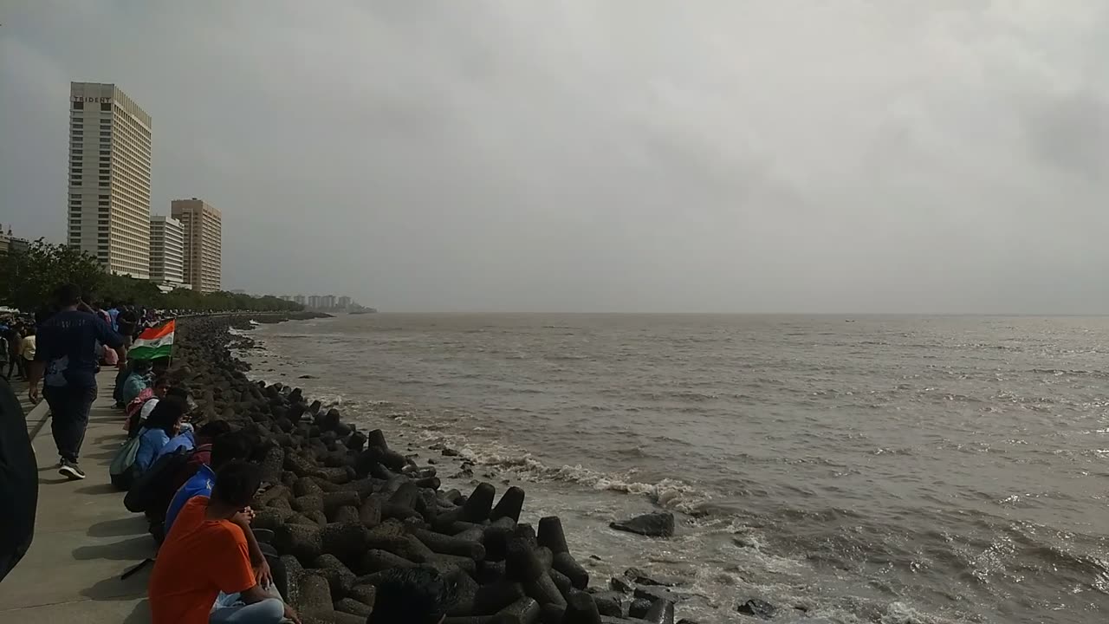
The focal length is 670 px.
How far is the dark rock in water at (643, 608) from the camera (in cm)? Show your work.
Opposite edges: (629, 605), (656, 605)
True size ≈ 26.7 cm
Size in the image = 656 - 629 = 27 px
Distance from the camera = focal length × true size / size in the image = 670 × 26.7 / 27 = 662.6 cm
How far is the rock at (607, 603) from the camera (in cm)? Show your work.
Opposite edges: (591, 593), (623, 617)
True size ≈ 37.9 cm
Size in the image = √((623 - 591)² + (617 - 593)²) = 40 px
Distance from the camera = focal length × true size / size in the image = 670 × 37.9 / 40 = 634.8 cm
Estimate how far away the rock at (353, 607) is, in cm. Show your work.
Opposite edges: (335, 602), (370, 612)
True size ≈ 27.4 cm
Size in the image = √((370 - 335)² + (612 - 602)²) = 36 px
Distance from the camera = focal length × true size / size in the image = 670 × 27.4 / 36 = 509.9 cm
